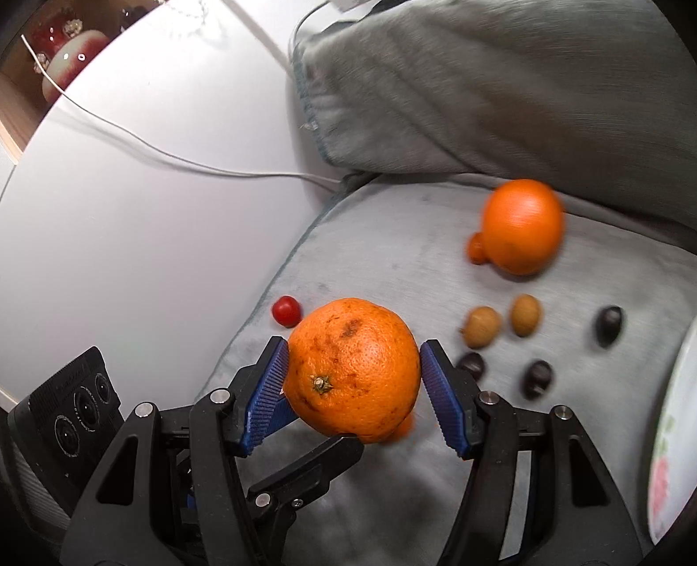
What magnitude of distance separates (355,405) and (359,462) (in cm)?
10.9

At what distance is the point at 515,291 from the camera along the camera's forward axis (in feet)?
0.579

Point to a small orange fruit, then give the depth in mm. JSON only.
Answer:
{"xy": [476, 250], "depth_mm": 201}

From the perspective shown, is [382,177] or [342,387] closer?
[342,387]

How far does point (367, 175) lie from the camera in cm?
34.3

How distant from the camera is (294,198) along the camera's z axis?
0.349m

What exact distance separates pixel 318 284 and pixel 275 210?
120 mm

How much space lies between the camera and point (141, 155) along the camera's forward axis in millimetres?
207

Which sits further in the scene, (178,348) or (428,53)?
(178,348)

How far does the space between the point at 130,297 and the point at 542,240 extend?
402 millimetres

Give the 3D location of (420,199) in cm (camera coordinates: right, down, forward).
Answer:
(7.9, -9.1, 28.1)

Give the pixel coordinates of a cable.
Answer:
(227, 173)

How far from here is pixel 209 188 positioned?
0.273 m

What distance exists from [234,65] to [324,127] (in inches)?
5.73

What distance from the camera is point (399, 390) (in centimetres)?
10.5

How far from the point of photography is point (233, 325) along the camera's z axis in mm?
348

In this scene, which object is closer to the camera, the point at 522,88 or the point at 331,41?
the point at 522,88

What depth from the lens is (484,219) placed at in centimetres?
17.2

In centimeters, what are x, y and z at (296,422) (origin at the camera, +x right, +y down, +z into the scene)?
(-4.6, 12.4, 21.6)
